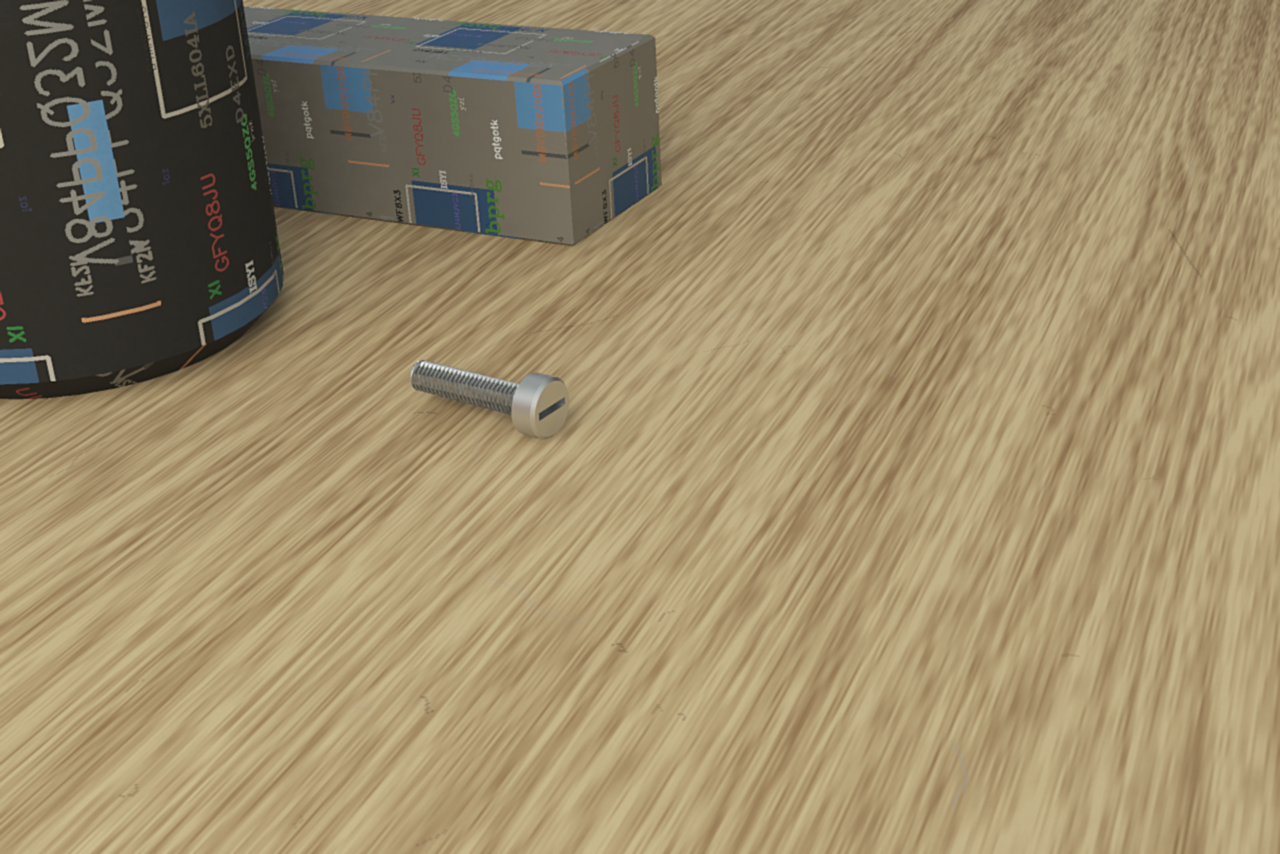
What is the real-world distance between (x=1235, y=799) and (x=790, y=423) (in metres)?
0.118

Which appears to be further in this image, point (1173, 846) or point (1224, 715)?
point (1224, 715)

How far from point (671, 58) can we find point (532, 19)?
0.269 ft

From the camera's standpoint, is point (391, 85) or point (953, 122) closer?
point (391, 85)

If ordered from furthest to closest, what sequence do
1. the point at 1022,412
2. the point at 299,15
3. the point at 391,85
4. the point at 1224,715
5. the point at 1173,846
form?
the point at 299,15 > the point at 391,85 > the point at 1022,412 > the point at 1224,715 > the point at 1173,846

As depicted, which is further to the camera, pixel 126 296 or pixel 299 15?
pixel 299 15

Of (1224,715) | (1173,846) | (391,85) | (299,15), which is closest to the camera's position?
(1173,846)

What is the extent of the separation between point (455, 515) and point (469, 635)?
1.45 inches

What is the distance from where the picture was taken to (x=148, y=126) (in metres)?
0.313

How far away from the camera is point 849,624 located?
0.245m

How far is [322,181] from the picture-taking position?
0.419 metres

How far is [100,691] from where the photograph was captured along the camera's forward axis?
0.239 meters

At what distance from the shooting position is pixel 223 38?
32.6cm

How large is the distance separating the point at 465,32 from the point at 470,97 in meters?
0.042

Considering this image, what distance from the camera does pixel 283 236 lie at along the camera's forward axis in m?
0.410

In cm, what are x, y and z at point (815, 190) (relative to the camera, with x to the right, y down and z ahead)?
(4.4, -5.9, 42.2)

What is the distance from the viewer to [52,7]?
296 mm

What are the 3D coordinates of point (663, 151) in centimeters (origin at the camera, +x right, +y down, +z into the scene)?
(0.6, -7.4, 45.7)

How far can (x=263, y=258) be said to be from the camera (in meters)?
0.349

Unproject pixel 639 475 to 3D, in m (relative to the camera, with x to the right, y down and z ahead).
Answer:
(0.000, 0.008, 0.290)

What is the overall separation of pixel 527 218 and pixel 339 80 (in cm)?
5.7

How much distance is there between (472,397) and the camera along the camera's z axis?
308 millimetres

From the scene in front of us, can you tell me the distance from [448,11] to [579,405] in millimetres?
350
